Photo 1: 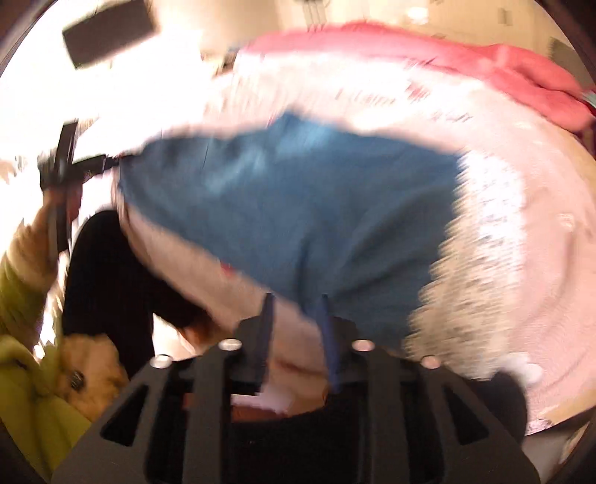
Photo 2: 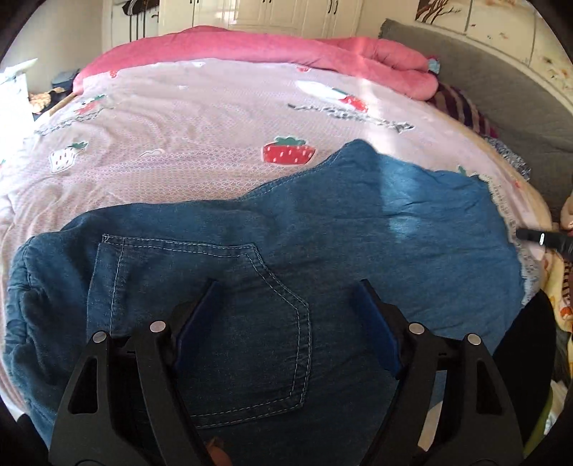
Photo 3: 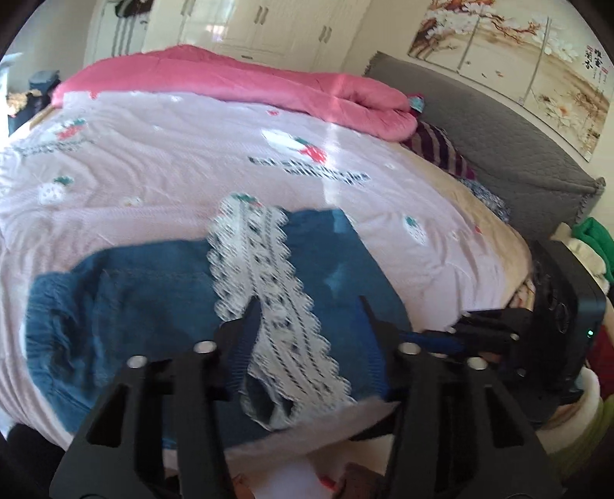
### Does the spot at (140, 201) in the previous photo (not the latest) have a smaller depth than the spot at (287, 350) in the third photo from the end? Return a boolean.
true

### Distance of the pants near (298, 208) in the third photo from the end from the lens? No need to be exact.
8 inches

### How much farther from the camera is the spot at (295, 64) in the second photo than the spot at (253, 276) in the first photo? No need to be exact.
14 inches

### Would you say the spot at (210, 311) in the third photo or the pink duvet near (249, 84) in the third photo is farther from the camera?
the pink duvet near (249, 84) in the third photo

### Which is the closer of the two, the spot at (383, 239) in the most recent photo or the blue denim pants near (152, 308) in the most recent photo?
the blue denim pants near (152, 308) in the most recent photo

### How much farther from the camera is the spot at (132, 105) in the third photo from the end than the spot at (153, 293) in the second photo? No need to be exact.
38 inches

